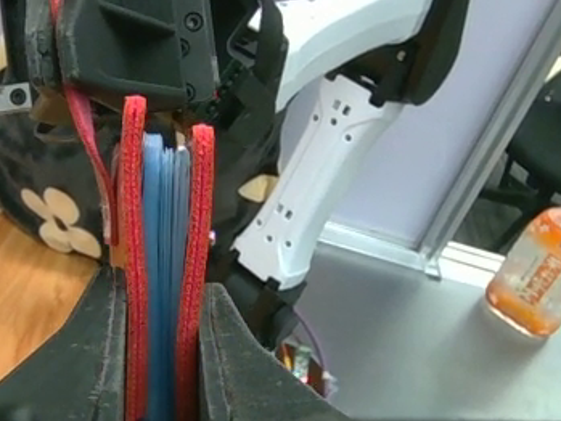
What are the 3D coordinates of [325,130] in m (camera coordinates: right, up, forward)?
(0.035, 0.067, 0.598)

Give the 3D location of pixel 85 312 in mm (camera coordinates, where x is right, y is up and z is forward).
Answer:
(-32, -17, 112)

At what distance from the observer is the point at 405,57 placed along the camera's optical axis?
0.549m

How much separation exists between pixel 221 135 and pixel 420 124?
0.598 meters

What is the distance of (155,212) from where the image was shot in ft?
0.383

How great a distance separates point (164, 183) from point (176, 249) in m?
0.011

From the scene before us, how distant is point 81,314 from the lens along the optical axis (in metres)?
0.111

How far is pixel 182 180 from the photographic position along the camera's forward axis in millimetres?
116

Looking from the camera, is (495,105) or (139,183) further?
(495,105)

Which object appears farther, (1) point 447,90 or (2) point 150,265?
(1) point 447,90

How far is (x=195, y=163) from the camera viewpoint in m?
0.115

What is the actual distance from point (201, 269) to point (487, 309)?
0.914 m

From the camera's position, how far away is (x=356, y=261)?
3.180 feet

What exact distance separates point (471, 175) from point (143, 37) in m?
0.788

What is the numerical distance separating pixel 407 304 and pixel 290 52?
59.2 cm

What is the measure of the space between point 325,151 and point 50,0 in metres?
0.451

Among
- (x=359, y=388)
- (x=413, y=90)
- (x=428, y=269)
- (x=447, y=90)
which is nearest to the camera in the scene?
(x=413, y=90)

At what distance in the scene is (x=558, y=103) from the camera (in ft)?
8.973

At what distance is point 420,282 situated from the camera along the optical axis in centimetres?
97.8

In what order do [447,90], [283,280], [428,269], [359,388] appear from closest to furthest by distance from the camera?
1. [283,280]
2. [359,388]
3. [447,90]
4. [428,269]

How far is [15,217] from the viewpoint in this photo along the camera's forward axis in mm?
793

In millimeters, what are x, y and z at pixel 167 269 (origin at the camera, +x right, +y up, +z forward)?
(-19, -10, 116)

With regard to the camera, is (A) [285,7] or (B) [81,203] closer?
(A) [285,7]
